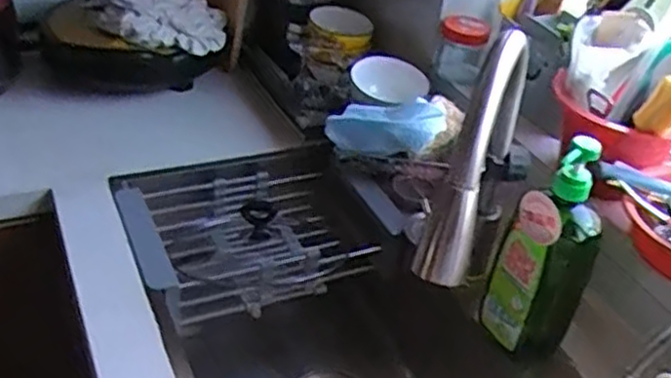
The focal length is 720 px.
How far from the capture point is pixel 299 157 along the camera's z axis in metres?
1.14

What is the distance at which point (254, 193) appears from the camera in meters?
1.13

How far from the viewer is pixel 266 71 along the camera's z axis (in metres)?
1.44

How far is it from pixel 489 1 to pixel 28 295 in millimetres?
931

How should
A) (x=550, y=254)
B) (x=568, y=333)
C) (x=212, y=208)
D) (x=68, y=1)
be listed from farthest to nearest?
(x=68, y=1) → (x=212, y=208) → (x=568, y=333) → (x=550, y=254)

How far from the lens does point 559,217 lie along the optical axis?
0.74 metres

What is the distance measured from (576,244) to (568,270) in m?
0.04

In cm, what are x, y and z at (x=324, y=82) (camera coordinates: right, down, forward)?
(-1.9, -18.1, 121.3)

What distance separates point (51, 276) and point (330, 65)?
612 mm

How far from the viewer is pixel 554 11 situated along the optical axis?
3.479 feet

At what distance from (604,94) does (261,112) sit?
801mm

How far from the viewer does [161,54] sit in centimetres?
118.2

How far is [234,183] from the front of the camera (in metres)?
1.11

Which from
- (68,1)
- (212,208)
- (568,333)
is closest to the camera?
(568,333)

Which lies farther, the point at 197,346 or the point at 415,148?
the point at 197,346

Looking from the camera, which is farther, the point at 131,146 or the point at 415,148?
the point at 131,146

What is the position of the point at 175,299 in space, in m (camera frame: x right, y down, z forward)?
(-0.206, 0.142, 0.918)

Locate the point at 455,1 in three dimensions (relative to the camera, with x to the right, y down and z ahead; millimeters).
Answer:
(180, -281, 1070)

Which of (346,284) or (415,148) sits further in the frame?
(346,284)

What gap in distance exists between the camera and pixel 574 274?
2.539ft

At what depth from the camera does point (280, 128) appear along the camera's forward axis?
151.9cm

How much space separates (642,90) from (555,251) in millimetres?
249

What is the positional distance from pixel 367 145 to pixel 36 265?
2.235 ft
